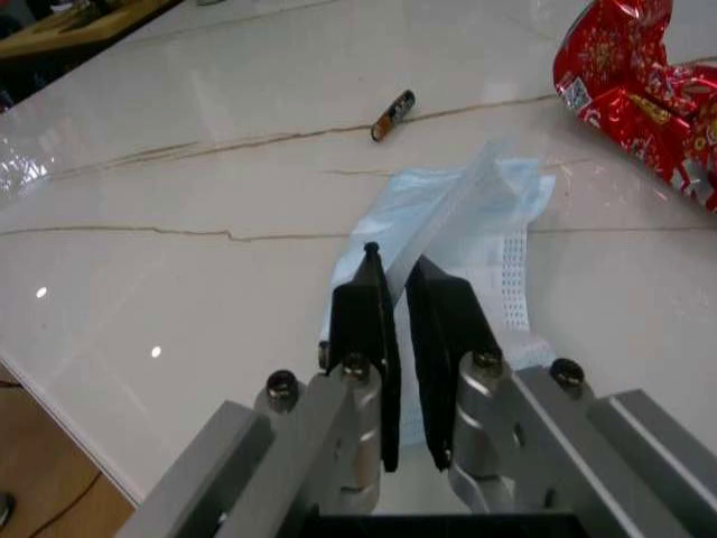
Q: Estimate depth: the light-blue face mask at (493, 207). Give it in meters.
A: It's roughly 0.168 m from the lens.
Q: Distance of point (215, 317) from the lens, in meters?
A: Somewhere near 0.196 m.
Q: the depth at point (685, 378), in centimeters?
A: About 11.9 cm from the camera.
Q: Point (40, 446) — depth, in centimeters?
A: Its depth is about 119.5 cm.
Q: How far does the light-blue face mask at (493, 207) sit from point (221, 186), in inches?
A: They're about 7.9 in apart.
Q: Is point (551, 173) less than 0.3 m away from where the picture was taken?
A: yes
